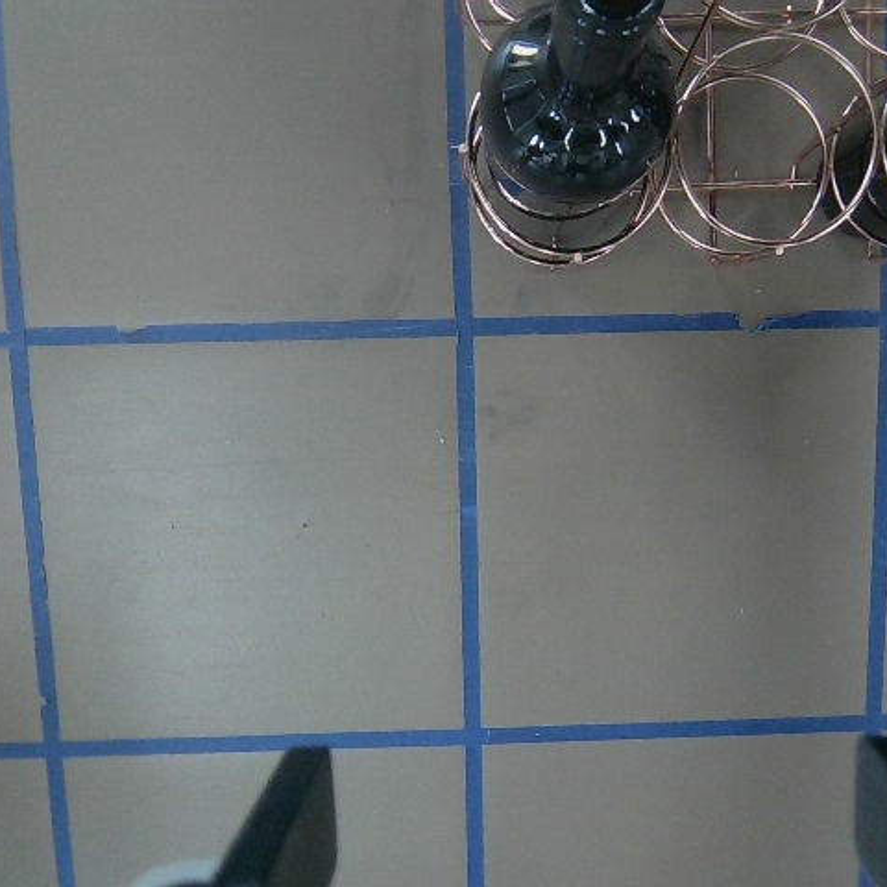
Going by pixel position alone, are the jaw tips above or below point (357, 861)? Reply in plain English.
The jaw tips appear above point (357, 861) in the picture.
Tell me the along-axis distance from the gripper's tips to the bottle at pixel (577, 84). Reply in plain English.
The forward distance from the fingertips along the gripper's axis to the bottle at pixel (577, 84) is 12.1 centimetres.
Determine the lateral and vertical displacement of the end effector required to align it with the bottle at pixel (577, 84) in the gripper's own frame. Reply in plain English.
Aligning the claw with the bottle at pixel (577, 84) in the end effector's frame takes 0.4 centimetres to the right and 16.0 centimetres up.
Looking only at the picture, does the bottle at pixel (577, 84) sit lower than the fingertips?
No.
